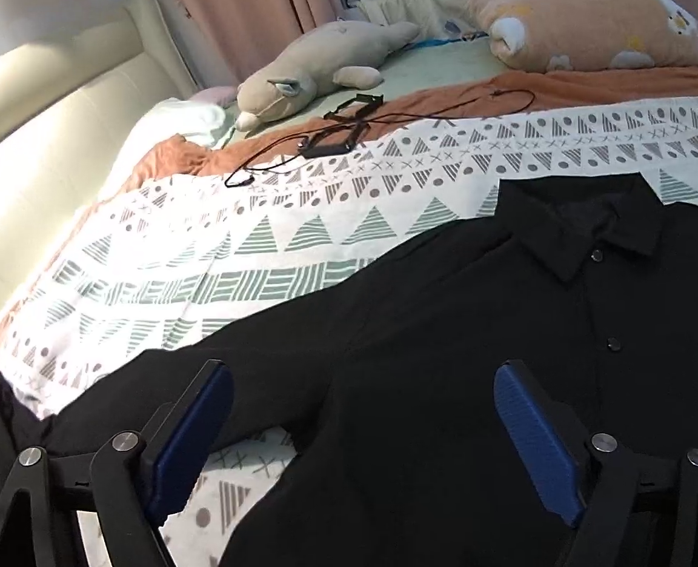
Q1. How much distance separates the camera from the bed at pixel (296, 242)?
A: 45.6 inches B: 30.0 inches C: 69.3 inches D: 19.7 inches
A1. D: 19.7 inches

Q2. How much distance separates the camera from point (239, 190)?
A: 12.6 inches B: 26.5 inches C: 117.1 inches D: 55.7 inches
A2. B: 26.5 inches

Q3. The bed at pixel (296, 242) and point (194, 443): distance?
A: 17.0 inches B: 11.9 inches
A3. A: 17.0 inches

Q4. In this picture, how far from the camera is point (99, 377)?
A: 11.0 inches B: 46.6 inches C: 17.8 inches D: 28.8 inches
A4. C: 17.8 inches

